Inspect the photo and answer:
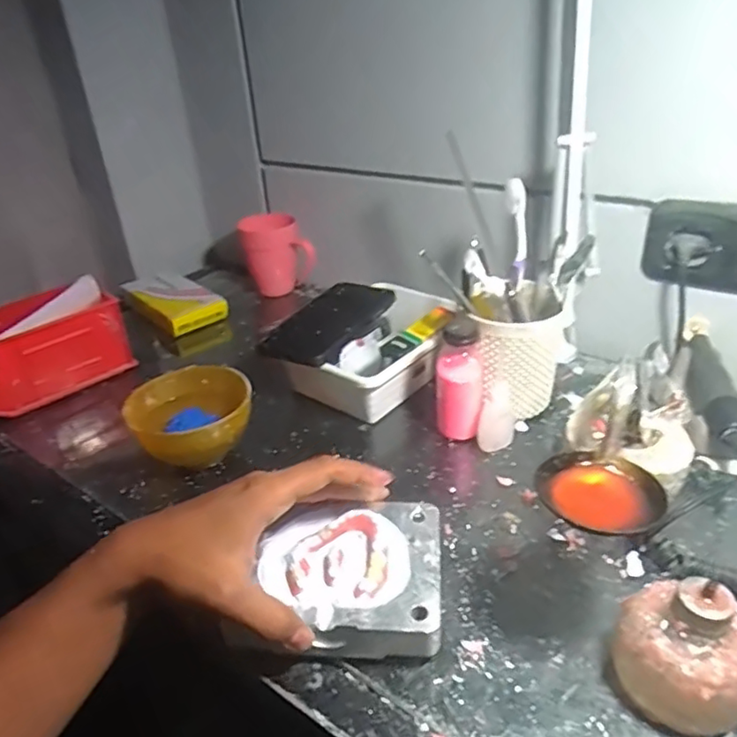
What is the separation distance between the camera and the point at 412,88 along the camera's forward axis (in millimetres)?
1038

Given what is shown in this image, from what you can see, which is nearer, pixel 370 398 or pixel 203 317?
pixel 370 398

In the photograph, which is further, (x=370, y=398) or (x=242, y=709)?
(x=370, y=398)

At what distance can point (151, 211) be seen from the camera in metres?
1.213

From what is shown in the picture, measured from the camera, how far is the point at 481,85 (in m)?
1.092

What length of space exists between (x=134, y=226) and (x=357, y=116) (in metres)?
0.519

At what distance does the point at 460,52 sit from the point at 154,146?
1.727ft

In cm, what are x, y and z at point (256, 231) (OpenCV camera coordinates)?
(-14.4, -17.5, 79.3)

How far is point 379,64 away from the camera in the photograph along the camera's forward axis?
3.188 ft

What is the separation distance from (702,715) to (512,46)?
1.023m

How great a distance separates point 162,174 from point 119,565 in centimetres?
90.8

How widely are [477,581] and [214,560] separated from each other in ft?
0.617

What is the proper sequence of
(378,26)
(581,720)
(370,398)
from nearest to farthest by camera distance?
(581,720) < (370,398) < (378,26)

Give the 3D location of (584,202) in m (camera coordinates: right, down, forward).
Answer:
(0.204, -0.156, 0.589)

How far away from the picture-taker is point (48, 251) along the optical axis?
85.8 centimetres

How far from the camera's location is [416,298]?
0.692 metres

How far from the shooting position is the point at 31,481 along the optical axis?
1.944 feet

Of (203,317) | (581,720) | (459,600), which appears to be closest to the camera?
(581,720)

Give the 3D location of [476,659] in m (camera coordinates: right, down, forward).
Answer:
(0.067, 0.182, 0.381)

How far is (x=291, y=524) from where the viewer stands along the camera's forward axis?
17.12 inches

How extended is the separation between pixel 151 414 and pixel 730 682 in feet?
1.562

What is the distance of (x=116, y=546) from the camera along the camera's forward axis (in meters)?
0.366

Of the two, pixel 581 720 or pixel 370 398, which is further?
pixel 370 398
